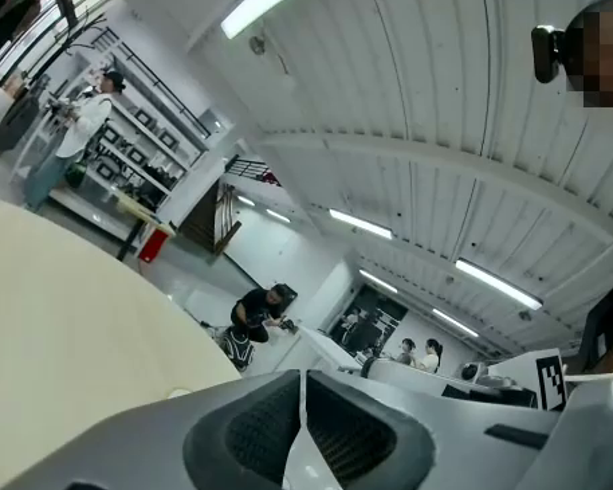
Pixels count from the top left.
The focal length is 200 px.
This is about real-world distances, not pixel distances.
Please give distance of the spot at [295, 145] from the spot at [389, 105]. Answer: 162.0 cm
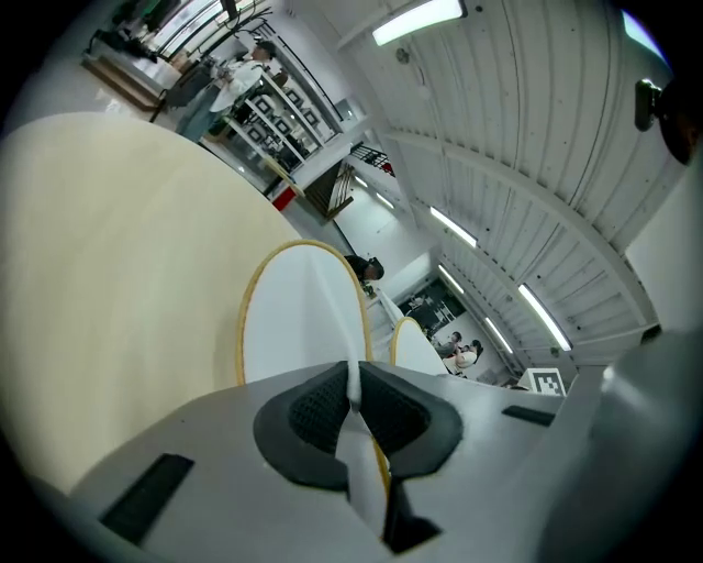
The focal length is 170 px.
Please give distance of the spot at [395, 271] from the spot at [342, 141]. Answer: 371.4 cm
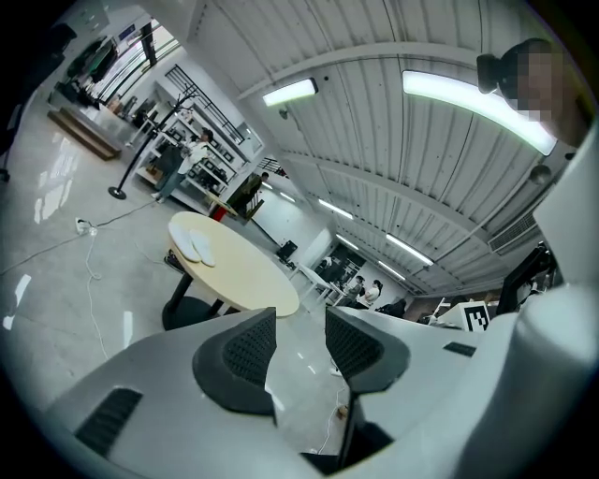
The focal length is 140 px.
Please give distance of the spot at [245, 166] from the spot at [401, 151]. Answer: 369.4 cm
